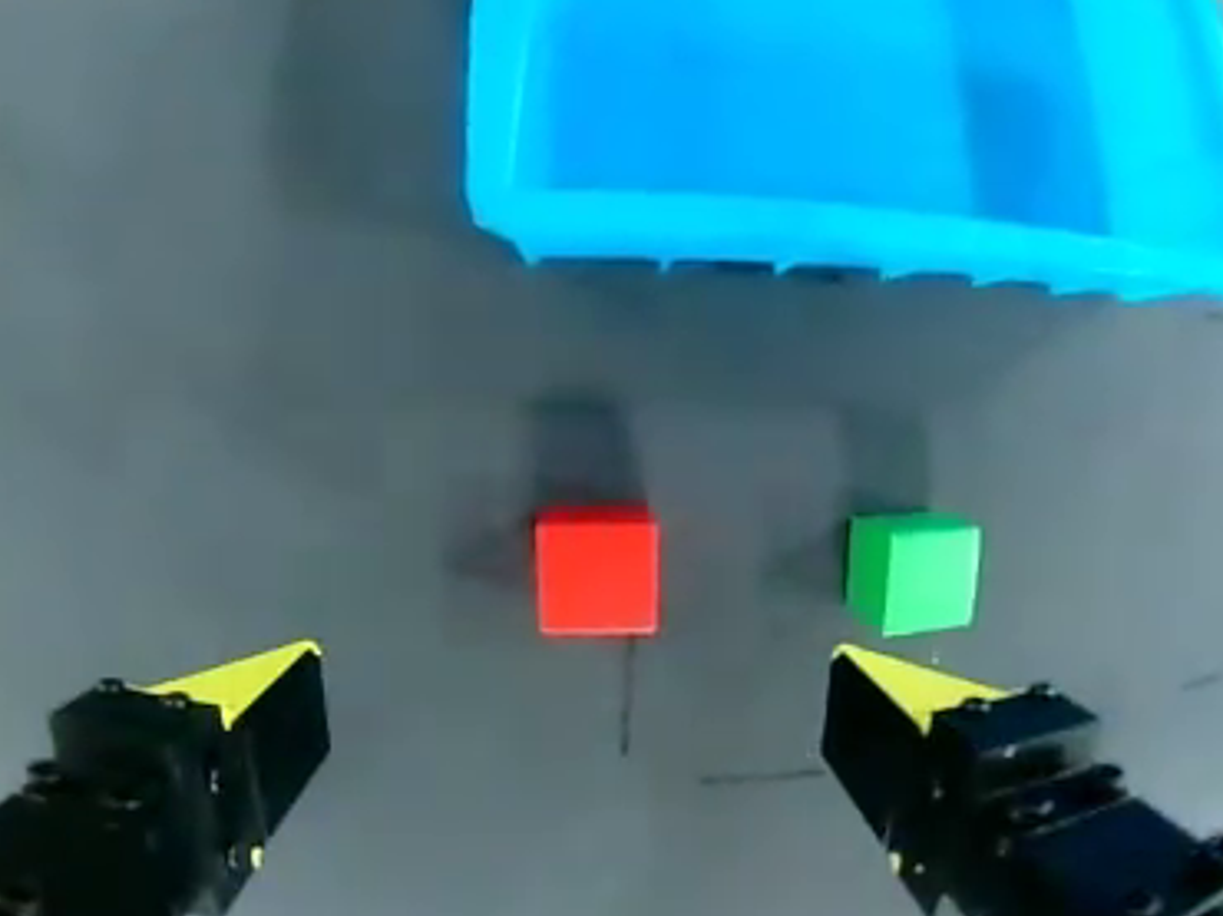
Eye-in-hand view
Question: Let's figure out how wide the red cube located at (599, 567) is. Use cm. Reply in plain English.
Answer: In reality, the red cube located at (599, 567) is 3 cm wide.

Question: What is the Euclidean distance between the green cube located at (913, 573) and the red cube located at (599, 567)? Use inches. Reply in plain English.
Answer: The real-world distance between the green cube located at (913, 573) and the red cube located at (599, 567) is approximately 3 in.

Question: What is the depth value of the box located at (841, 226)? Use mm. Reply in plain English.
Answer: In this image, the depth of the box located at (841, 226) is roughly 126 mm.

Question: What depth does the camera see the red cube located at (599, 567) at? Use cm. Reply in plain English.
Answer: The red cube located at (599, 567) sits 17 cm from the camera.

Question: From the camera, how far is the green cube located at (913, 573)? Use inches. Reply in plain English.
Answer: In camera coordinates, the green cube located at (913, 573) has a depth of 7 in.

